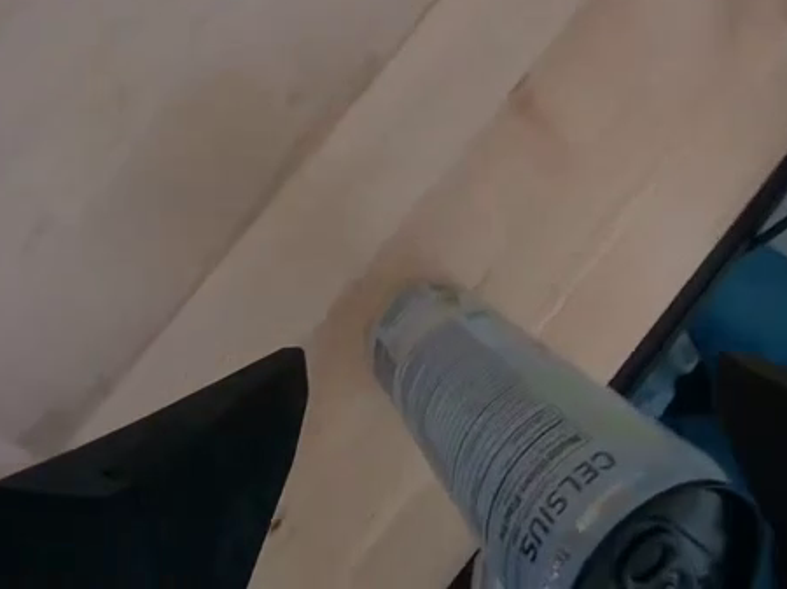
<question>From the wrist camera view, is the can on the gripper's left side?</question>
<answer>no</answer>
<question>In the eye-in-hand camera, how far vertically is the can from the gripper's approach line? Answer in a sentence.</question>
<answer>In the tool frame, the up-or-down offset from the tool line to the can is 2.1cm down.</answer>
